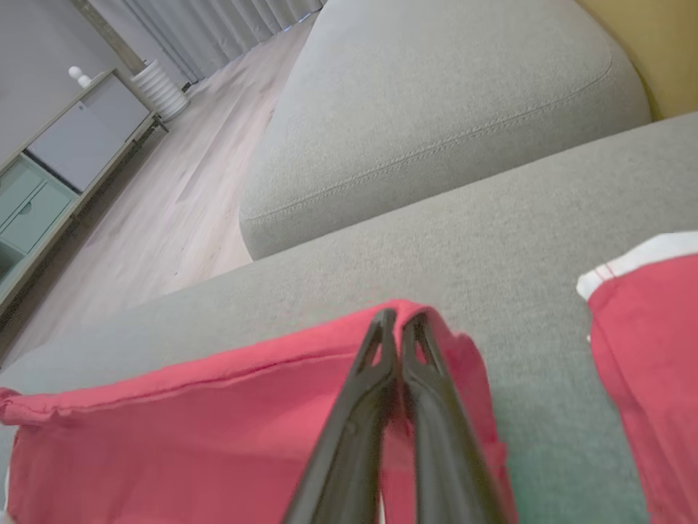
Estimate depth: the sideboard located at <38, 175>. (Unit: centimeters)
Roughly 202.8 centimeters.
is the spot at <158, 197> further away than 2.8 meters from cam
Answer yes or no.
No.
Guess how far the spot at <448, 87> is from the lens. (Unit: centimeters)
Roughly 42.9 centimeters.
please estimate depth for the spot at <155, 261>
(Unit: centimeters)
Roughly 148.0 centimeters.
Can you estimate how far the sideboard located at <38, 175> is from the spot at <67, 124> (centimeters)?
Roughly 39.0 centimeters.
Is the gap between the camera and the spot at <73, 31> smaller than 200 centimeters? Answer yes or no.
No.
